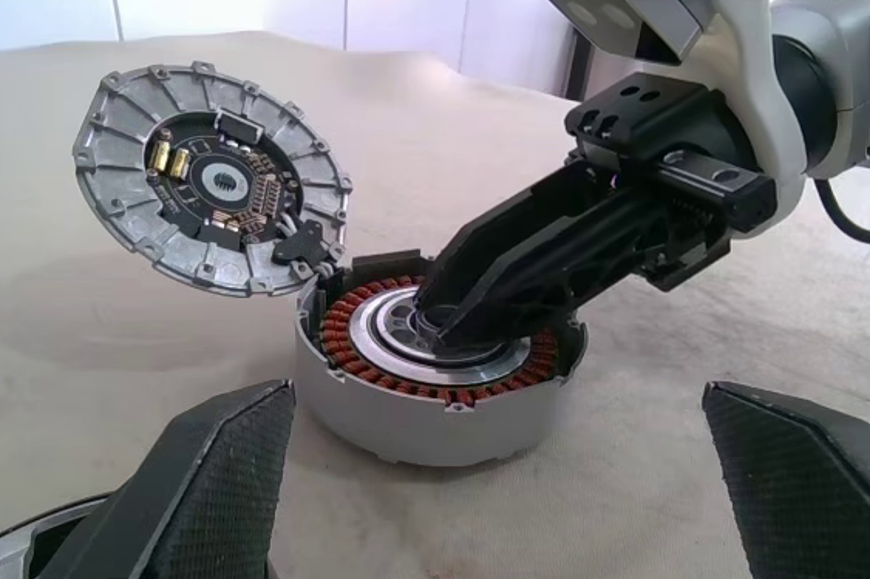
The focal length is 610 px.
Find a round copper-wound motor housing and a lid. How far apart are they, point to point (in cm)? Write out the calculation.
Round copper-wound motor housing: pixel (413, 405), depth ~ 15.4 cm
Lid: pixel (207, 173), depth ~ 17.4 cm
Gap in the image plane ~ 8.8 cm
Depth gap = 17.4 - 15.4 = 2.0 cm
Total distance = sqrt(gap in the image plane**2 + depth gap**2) = sqrt(8.8**2 + 2.0**2) = 9.0 cm
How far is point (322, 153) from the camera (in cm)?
19.5
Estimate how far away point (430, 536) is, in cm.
15.7
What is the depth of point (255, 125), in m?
0.18
